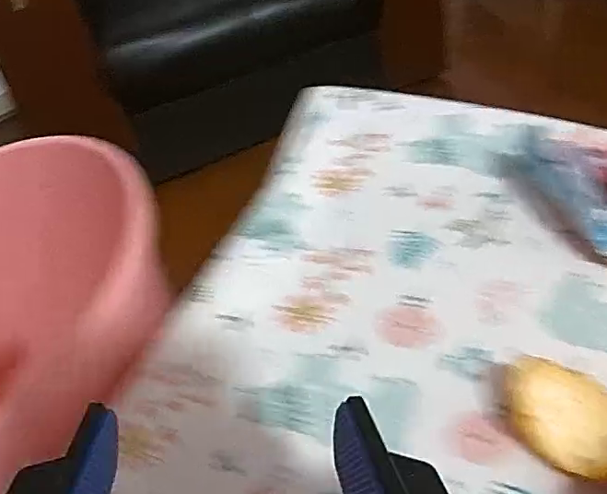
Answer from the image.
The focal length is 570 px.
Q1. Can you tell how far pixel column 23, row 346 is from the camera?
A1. I'd say 403 millimeters.

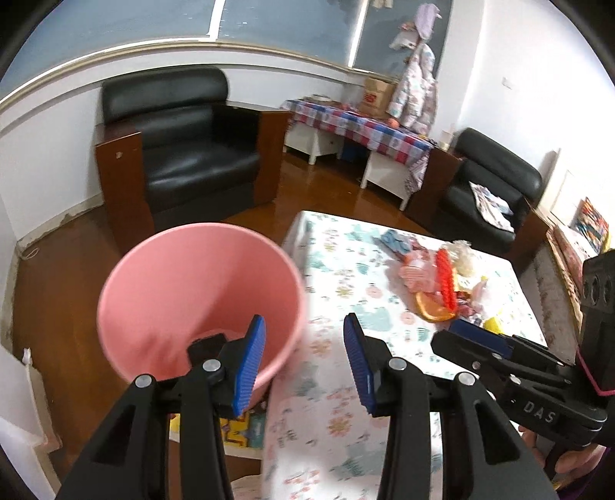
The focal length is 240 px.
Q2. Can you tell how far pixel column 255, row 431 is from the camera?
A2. I'd say 310 millimeters.

